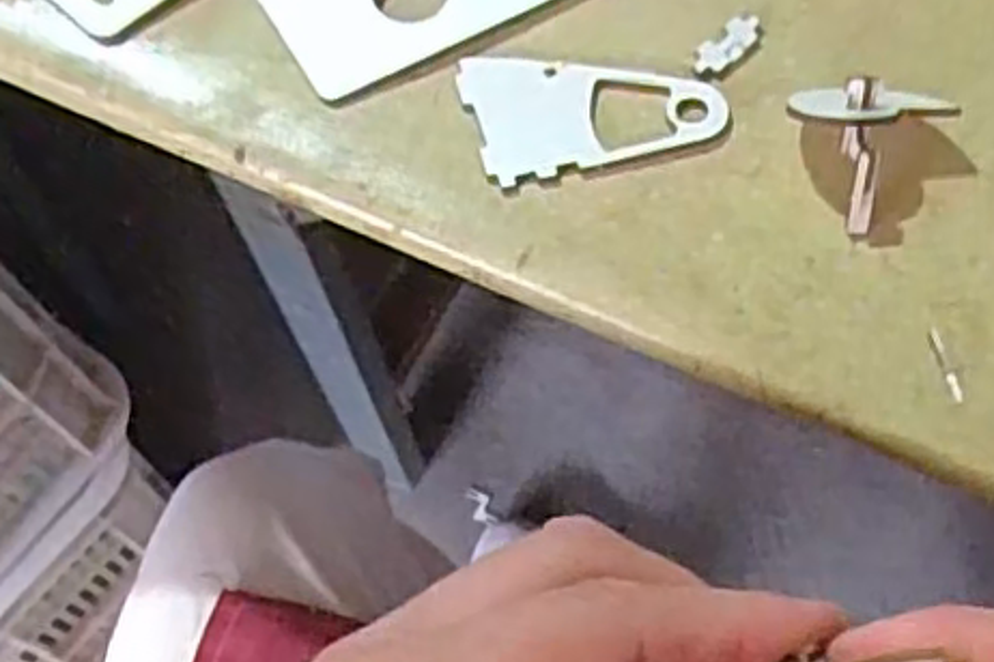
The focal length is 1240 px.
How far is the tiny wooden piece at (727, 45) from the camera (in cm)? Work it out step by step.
Opposite edges: (694, 73), (759, 19)
True size ≈ 2.5 cm
Size in the image = √((759 - 694)² + (73 - 19)²) = 85 px
Distance = focal length · true size / size in the image = 1240 · 2.5 / 85 = 36.5 cm
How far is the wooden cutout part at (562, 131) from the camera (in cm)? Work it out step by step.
Opposite edges: (480, 158), (728, 101)
True size ≈ 7.3 cm
Size in the image = √((728 - 480)² + (158 - 101)²) = 254 px
Distance = focal length · true size / size in the image = 1240 · 7.3 / 254 = 35.6 cm
